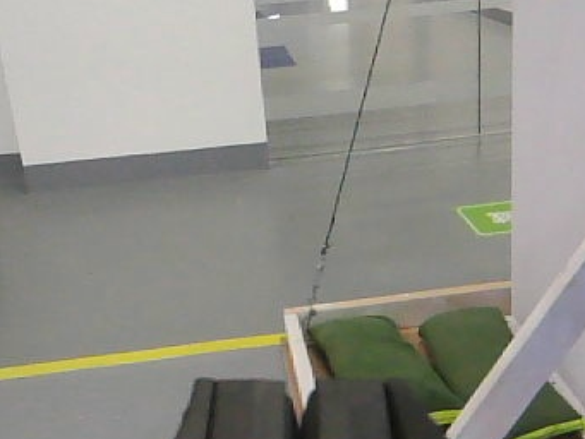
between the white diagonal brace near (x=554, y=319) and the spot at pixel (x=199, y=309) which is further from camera spot at pixel (x=199, y=309)
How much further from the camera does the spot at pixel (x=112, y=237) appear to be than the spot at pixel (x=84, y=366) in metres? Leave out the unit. 0.78
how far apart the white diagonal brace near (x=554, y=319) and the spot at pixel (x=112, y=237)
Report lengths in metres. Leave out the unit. 1.79
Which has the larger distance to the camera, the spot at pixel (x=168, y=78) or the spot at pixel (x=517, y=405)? spot at pixel (x=168, y=78)
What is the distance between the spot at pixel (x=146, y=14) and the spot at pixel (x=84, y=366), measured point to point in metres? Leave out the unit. 1.62
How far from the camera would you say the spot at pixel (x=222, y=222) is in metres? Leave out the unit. 2.86
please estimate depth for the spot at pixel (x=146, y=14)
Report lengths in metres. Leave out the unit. 3.19
